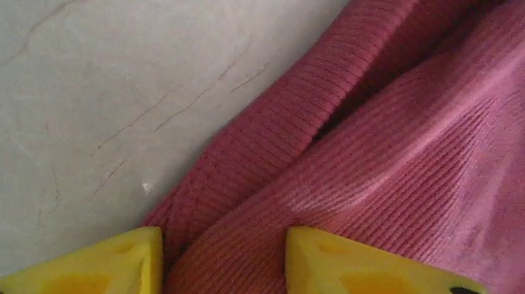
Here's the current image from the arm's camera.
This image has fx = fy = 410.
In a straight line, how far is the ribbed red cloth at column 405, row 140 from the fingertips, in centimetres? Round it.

5 centimetres.

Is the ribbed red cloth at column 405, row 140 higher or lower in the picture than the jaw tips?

Higher.

